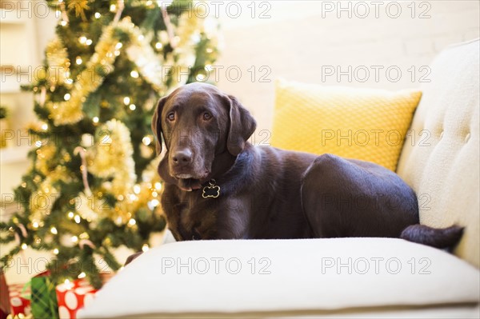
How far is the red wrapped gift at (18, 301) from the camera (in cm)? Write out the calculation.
Endpoints: (18, 283), (21, 317)
Actual size ≈ 20.2 cm
Size in pixels = √((21 − 18)² + (317 − 283)²) = 34 px
Focal length ≈ 460 px
Depth = focal length × actual size / size in pixels = 460 × 20.2 / 34 = 273.3 cm
